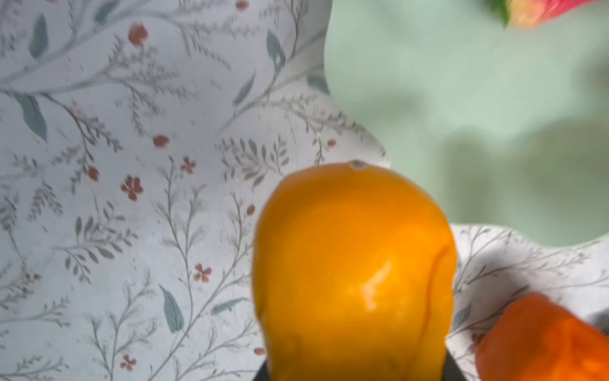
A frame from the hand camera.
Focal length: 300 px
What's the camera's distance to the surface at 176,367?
25.9 centimetres
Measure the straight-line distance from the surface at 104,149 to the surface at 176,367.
16.3 centimetres
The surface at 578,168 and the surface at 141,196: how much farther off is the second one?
9.8 centimetres
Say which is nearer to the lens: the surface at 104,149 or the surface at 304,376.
the surface at 304,376
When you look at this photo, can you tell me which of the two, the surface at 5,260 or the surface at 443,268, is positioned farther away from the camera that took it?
the surface at 5,260
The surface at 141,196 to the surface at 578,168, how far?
29.7 centimetres
